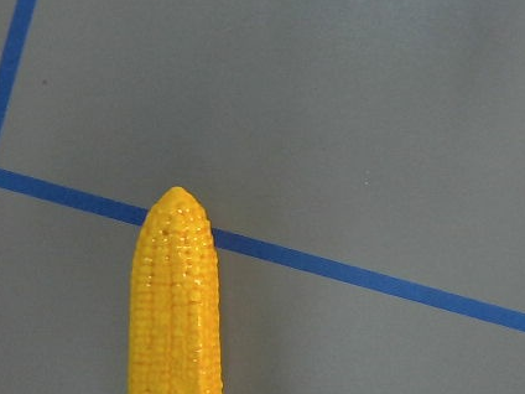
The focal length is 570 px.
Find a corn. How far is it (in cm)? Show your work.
Location: (175, 385)
Opposite edges: (130, 324), (218, 324)
Size in pixels = 218 − 130 = 88 px
Actual size ≈ 4.3 cm
Distance = focal length × actual size ÷ size in pixels = 570 × 4.3 ÷ 88 = 27.9 cm
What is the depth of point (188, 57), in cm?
31.0
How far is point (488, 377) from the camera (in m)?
0.321
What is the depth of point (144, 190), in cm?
31.1
